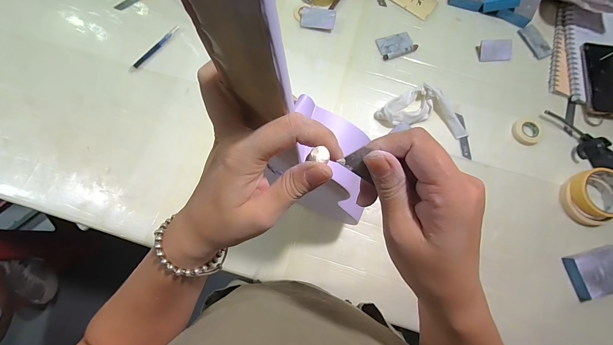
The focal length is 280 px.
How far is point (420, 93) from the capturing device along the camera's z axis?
0.56 metres

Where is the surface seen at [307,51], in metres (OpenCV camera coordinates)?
(0.002, -0.262, 0.595)

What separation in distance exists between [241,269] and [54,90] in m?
0.53

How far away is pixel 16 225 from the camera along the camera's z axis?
1.18 metres

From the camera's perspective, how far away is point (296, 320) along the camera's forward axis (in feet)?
0.73

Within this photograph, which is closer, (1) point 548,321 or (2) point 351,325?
(2) point 351,325

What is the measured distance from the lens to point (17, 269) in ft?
3.04

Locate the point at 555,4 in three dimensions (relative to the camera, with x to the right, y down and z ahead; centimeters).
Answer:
(56.5, -38.0, 62.3)

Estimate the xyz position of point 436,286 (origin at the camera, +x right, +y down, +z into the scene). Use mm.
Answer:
(76, 66, 160)

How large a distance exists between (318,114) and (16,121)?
649mm

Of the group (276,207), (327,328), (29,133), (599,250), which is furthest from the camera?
(29,133)

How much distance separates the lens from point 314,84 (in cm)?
57.8

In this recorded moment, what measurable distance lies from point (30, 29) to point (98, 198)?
0.42 m

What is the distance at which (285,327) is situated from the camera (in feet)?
0.69

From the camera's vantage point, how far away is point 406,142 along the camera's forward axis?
0.15 m

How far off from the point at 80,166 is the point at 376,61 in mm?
626

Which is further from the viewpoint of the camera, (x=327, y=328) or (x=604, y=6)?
(x=604, y=6)

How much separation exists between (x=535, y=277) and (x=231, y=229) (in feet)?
1.91

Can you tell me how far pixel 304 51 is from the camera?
23.43 inches

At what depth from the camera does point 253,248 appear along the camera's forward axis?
1.606 ft

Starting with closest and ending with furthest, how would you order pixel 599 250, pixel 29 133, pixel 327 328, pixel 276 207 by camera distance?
1. pixel 276 207
2. pixel 327 328
3. pixel 599 250
4. pixel 29 133

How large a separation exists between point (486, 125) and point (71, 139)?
0.82 meters

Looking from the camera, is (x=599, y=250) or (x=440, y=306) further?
(x=599, y=250)
